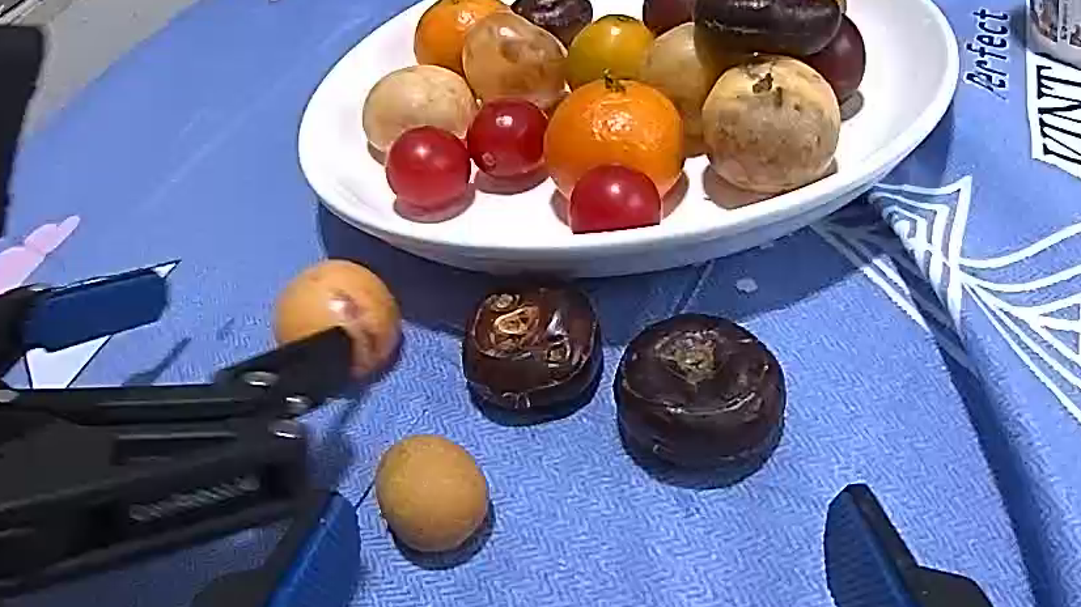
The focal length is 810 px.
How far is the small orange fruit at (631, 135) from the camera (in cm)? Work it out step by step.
Physical span ≈ 4.4 cm
Endpoints: (545, 137), (683, 134)
Span in the image = √((683 - 545)² + (137 - 134)²) = 138 px
Distance = focal length × physical span / span in the image = 810 × 4.4 / 138 = 25.8 cm
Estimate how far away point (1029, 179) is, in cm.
24.9
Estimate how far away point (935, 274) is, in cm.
21.1
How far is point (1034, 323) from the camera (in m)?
0.207
